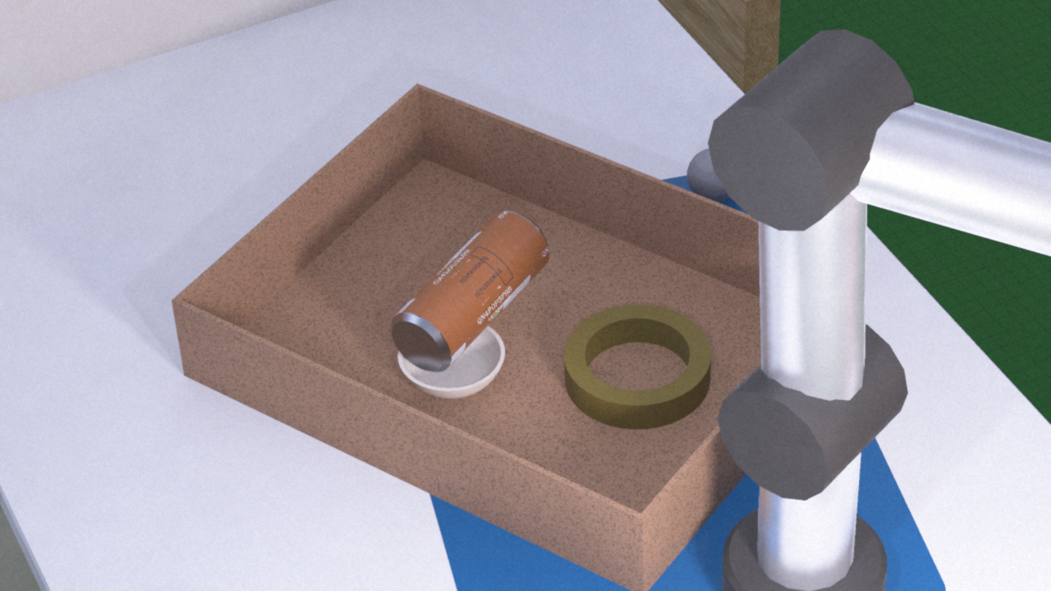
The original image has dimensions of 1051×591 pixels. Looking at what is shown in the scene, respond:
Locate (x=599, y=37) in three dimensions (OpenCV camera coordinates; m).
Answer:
(0.063, -0.219, 2.207)

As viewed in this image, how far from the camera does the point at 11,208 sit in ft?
6.77

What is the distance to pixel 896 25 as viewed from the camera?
3638mm

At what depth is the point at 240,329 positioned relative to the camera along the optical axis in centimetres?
183.8

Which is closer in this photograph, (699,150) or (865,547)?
(865,547)

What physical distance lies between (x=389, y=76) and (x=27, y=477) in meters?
0.52

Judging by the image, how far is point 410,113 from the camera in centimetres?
204.4

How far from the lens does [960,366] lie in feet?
6.21

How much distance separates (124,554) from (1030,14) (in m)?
2.18

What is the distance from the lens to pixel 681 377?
185.6cm

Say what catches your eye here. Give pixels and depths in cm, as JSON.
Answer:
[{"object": "can", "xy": [470, 291], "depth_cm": 185.7}]

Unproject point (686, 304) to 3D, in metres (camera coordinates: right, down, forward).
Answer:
(0.121, 0.007, 1.948)

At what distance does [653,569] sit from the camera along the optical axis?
68.35 inches

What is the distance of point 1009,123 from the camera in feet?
11.38

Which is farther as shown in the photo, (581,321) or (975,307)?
(975,307)

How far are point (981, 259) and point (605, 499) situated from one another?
165.7cm

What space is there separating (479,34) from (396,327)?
17.38 inches

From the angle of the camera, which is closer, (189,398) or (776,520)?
(776,520)
